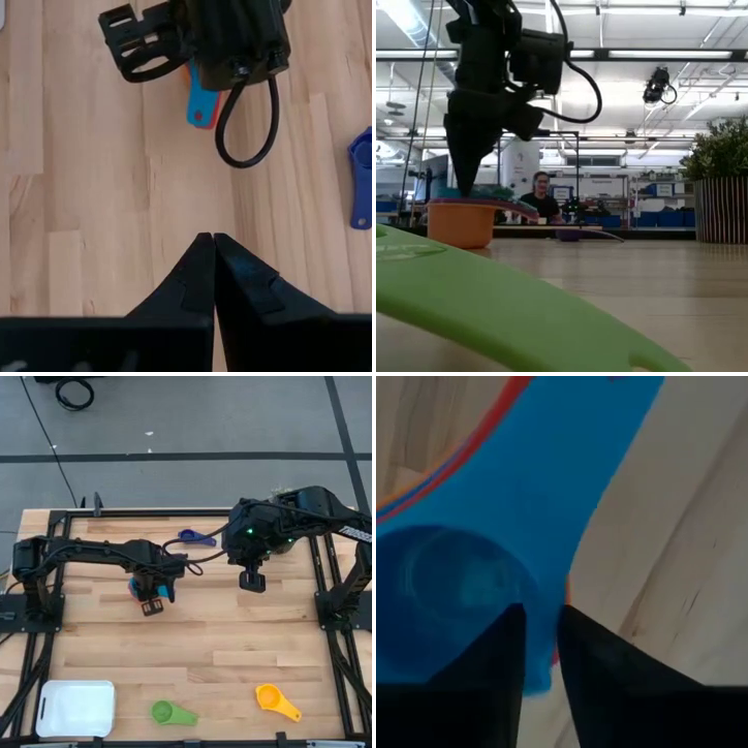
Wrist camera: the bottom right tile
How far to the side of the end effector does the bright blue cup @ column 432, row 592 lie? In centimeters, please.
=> 4.7 centimeters left or so.
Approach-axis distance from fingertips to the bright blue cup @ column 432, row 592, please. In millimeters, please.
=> Roughly 36 millimeters.
